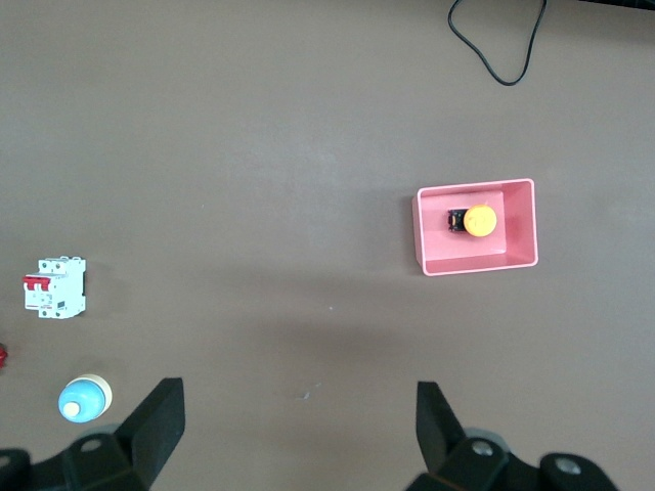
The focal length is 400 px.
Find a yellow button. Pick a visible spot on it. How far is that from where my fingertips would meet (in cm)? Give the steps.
Where the fingertips would meet: at (303, 391), depth ≈ 16.4 cm
Yellow button: at (481, 220), depth ≈ 47.4 cm
Ahead = object depth - fingertip depth = 47.4 - 16.4 = 31.0 cm
Right of the fingertips ≈ 19.2 cm
Down from the fingertips ≈ -9.2 cm
Distance = √(ahead² + right² + down²) = √(31.0² + 19.2² + (-9.2)²) = 37.6 cm
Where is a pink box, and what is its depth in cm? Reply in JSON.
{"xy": [444, 251], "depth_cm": 56.0}
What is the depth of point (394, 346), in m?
0.57
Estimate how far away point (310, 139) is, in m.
0.55
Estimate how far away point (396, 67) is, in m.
0.54
